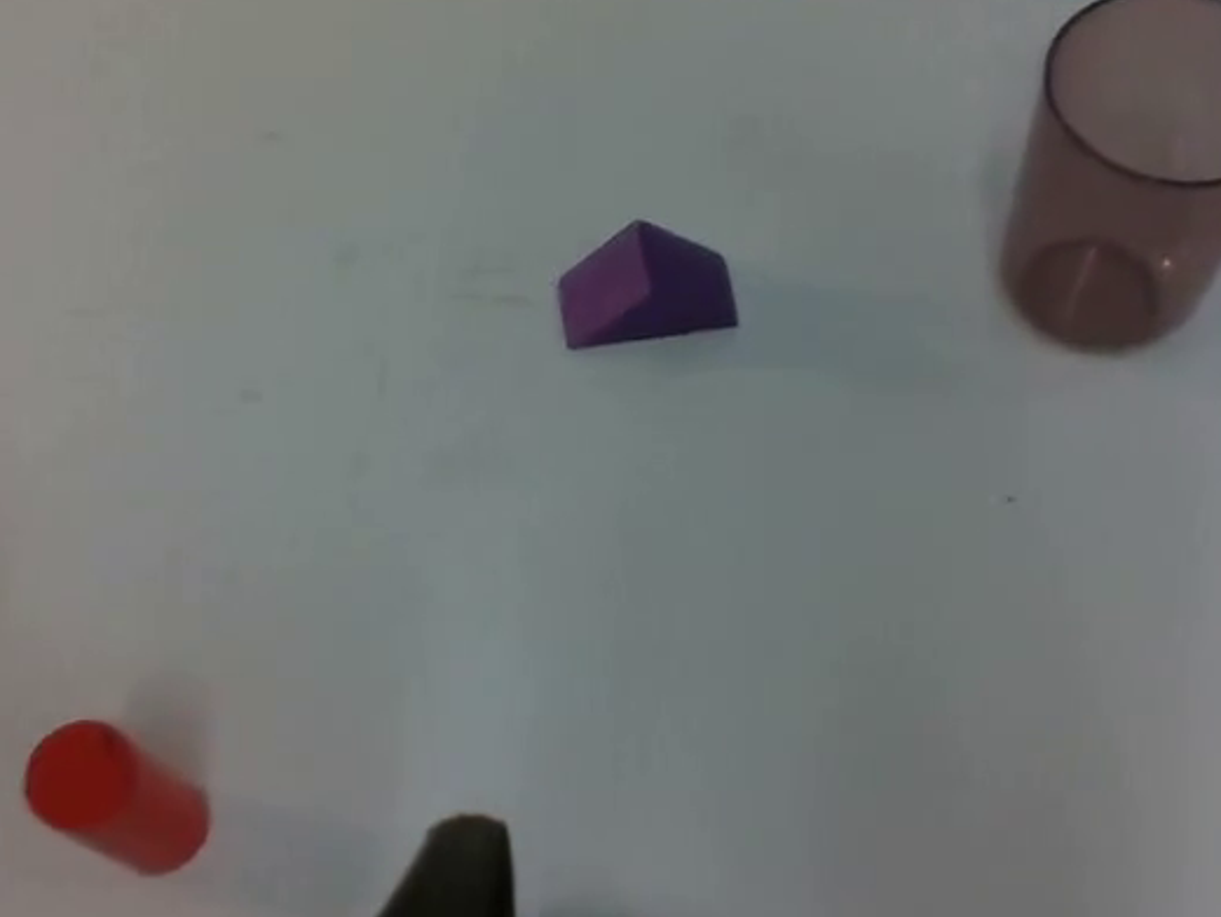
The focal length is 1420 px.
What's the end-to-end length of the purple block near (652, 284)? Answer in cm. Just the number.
5.7
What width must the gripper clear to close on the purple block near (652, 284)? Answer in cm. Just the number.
3.7
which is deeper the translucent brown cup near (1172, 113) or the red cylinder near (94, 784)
translucent brown cup
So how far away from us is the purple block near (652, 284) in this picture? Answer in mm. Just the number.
457
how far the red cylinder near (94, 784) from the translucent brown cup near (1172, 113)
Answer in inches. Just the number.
14.1
